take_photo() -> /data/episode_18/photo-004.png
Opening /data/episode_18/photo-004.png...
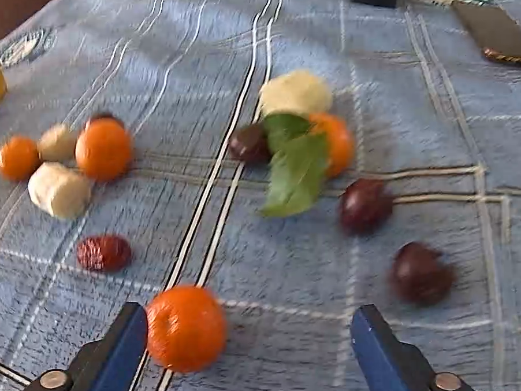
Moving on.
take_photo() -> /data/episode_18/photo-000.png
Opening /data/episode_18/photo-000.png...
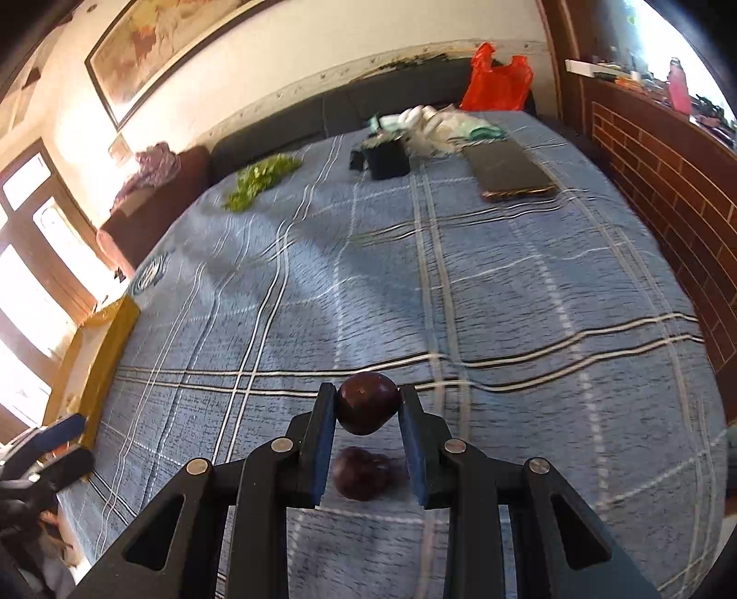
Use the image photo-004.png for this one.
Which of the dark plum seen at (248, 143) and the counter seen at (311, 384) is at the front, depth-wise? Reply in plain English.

It's the counter.

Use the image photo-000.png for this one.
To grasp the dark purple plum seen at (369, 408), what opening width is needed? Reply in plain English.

It measures about 28 millimetres.

